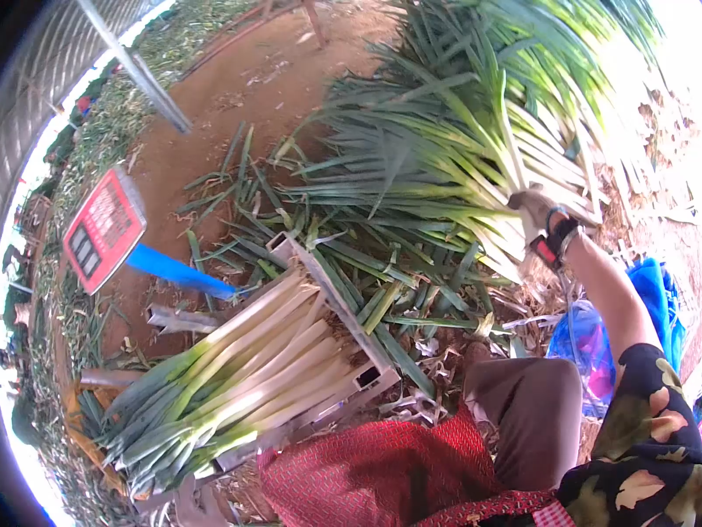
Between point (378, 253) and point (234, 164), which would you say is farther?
point (234, 164)

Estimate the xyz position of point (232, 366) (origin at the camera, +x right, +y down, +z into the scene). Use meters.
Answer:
(-0.258, 0.218, 0.510)

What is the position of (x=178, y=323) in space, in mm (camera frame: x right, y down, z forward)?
(-342, 116, 441)

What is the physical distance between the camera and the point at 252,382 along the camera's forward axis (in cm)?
47.8

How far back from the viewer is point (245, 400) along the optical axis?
1.473 feet

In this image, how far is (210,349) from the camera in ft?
1.707

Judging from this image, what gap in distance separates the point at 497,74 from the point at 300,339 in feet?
2.476

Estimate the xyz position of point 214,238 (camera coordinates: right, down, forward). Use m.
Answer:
(-0.608, -0.108, 1.081)

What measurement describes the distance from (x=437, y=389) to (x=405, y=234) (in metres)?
0.496

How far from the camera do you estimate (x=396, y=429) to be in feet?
1.760

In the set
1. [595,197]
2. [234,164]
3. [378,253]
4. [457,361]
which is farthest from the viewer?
[234,164]

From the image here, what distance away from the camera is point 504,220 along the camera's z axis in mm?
642

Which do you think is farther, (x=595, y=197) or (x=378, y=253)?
(x=378, y=253)

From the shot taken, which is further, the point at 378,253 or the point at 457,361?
the point at 378,253

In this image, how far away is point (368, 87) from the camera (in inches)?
32.11

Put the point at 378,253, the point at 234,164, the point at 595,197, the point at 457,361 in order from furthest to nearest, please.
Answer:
the point at 234,164
the point at 378,253
the point at 457,361
the point at 595,197

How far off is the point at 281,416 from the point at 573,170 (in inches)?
36.61

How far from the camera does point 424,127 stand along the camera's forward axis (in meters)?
0.670

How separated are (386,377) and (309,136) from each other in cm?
103.4

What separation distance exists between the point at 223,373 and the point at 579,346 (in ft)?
2.638

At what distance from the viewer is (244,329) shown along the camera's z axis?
1.729 ft

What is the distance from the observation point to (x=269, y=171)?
3.667 ft

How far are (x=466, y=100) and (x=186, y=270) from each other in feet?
2.830
